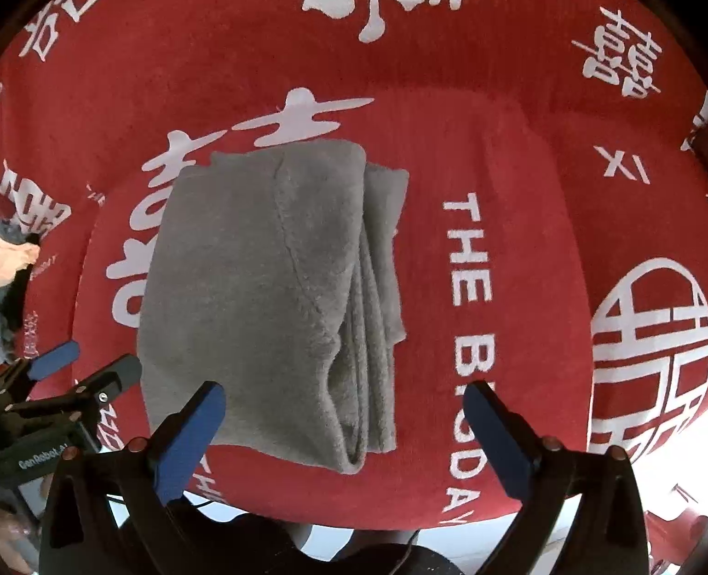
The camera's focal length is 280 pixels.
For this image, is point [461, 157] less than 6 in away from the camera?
Nope
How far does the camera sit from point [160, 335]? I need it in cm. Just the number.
18.4
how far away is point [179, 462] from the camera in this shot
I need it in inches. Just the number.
2.5
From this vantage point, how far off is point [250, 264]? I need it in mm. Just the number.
190
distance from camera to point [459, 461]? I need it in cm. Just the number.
20.0
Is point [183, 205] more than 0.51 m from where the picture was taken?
Nope
